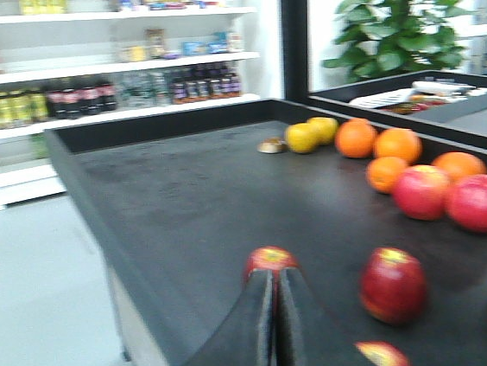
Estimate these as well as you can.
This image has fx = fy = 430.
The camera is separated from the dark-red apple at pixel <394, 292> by 47.2 cm.
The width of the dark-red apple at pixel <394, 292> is 7.2 cm.
